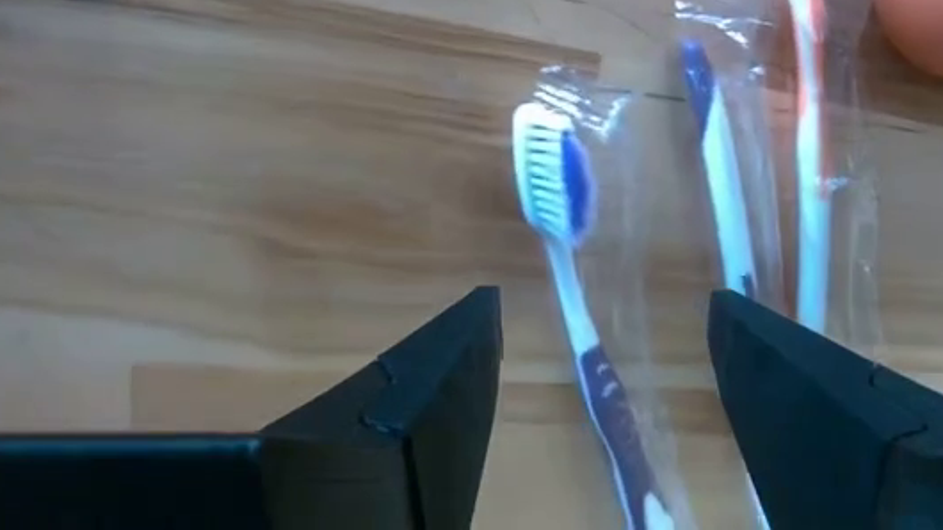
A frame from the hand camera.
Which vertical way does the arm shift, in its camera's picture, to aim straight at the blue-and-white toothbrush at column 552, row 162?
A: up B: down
A
